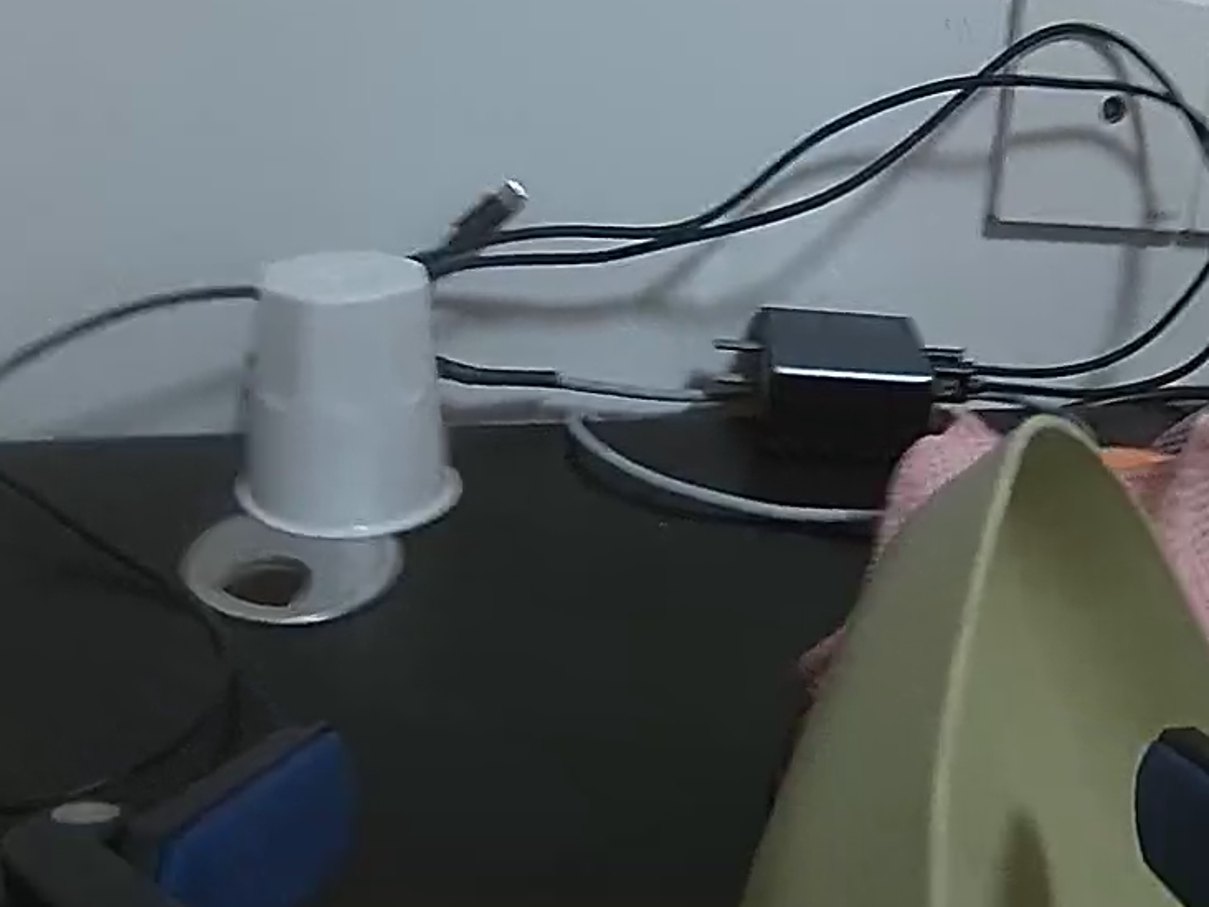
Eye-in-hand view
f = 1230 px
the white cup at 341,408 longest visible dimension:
8.3cm
